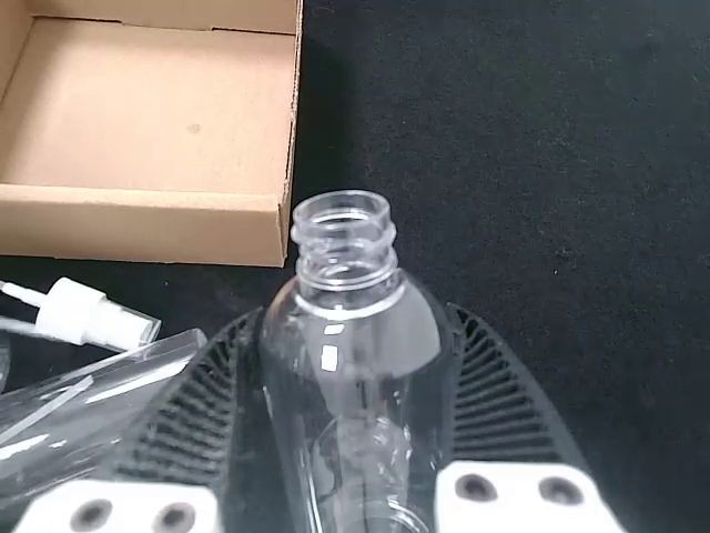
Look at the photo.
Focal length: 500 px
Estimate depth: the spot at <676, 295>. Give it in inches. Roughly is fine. 9in
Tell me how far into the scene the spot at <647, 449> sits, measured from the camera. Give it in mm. 198mm
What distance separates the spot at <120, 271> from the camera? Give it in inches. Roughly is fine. 9in
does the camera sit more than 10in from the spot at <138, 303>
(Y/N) N
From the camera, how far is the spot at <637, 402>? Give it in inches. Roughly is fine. 8in
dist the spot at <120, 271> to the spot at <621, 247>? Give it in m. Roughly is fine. 0.23m
